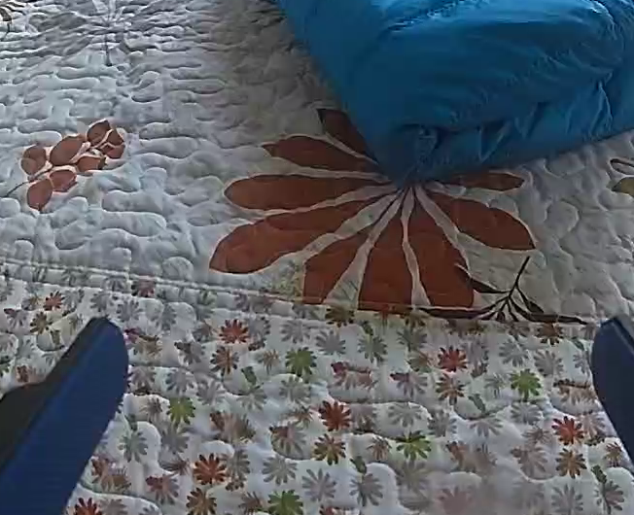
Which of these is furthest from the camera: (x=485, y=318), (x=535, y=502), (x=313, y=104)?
(x=313, y=104)

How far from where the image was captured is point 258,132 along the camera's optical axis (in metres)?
0.387

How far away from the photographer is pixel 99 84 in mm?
428

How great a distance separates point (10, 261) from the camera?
1.071 ft

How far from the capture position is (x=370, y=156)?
1.219 ft

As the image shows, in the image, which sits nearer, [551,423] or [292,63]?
[551,423]

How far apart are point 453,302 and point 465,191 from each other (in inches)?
3.19

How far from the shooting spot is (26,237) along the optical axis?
13.29 inches

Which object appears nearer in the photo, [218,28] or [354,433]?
[354,433]

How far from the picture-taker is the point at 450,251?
325mm

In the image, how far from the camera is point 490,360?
28.1cm

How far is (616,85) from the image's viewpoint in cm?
34.7

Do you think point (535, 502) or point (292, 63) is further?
point (292, 63)

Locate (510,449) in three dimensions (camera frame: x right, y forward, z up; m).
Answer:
(0.085, 0.252, -0.089)

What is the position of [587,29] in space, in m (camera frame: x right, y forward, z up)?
(0.154, 0.296, 0.126)

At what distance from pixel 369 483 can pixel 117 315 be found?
0.153 metres

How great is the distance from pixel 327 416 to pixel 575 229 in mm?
181

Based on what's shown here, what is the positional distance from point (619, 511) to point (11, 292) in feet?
1.091

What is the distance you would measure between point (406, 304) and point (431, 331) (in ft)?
0.066

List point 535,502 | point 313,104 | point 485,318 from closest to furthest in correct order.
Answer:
point 535,502 → point 485,318 → point 313,104

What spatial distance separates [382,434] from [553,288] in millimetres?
124

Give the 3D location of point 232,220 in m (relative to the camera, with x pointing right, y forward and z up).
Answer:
(-0.048, 0.341, 0.021)

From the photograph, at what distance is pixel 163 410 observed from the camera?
27.1 cm
